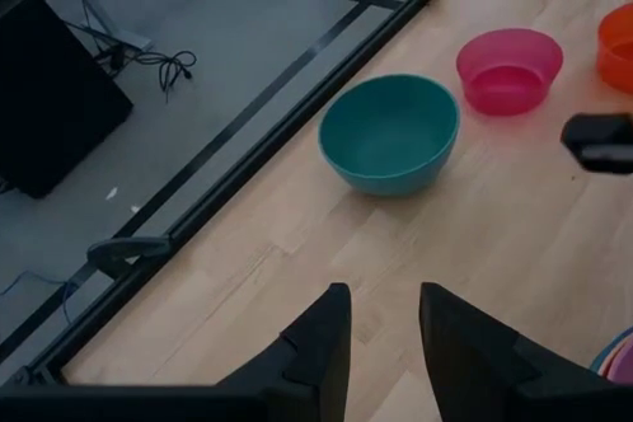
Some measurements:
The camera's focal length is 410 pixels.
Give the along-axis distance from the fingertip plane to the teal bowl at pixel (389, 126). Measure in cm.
41.5 cm.
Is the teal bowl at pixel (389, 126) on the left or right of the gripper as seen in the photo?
Right.
